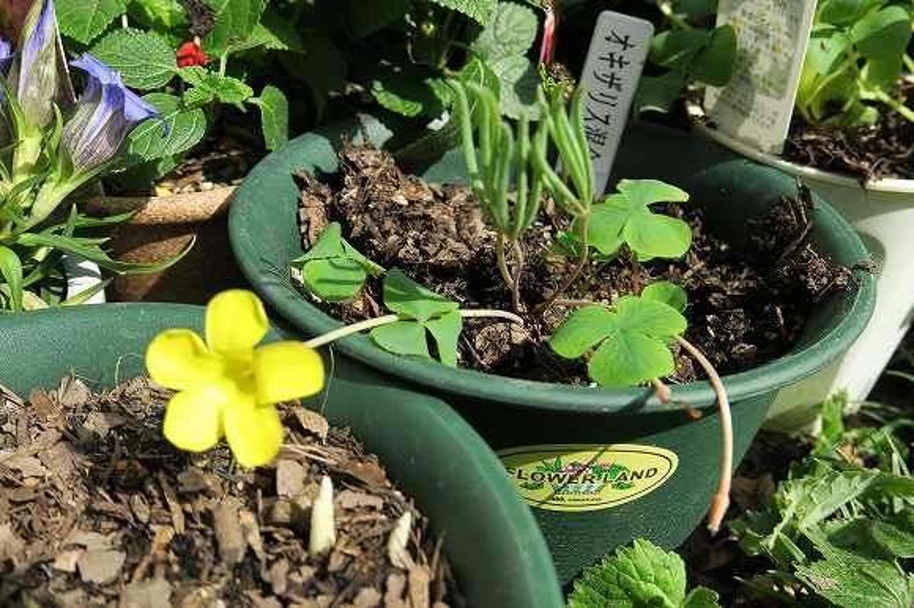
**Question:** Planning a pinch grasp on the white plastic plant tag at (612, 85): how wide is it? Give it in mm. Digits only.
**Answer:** 17

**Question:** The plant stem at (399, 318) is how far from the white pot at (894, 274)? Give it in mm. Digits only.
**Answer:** 216

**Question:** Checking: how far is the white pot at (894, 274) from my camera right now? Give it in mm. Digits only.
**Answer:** 572

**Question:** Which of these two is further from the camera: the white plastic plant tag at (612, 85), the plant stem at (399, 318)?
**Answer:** white plastic plant tag

